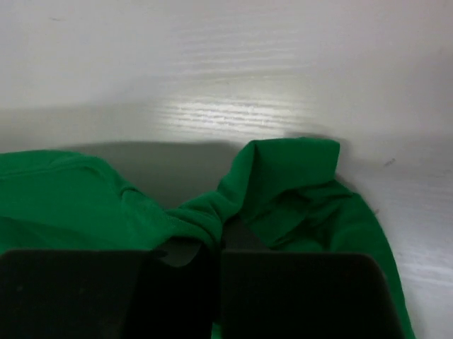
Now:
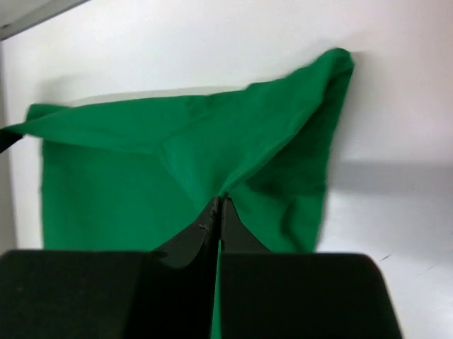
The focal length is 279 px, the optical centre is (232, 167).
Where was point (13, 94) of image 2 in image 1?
out of view
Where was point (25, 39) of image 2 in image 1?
out of view
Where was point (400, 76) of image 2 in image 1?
out of view
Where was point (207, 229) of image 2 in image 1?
on the gripper
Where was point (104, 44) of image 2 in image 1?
out of view
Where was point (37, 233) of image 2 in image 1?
out of view
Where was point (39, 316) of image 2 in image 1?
on the gripper
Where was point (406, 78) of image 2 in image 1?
out of view
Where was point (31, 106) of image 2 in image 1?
out of view
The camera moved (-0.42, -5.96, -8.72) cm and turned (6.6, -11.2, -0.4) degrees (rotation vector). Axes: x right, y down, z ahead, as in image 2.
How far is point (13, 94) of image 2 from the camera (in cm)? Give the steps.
Same point in image 1: out of view, so can't triangulate
Depth by eye ≈ 59.1 cm
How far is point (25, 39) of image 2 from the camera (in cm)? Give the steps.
Same point in image 1: out of view, so can't triangulate
Depth by eye ≈ 54.5 cm
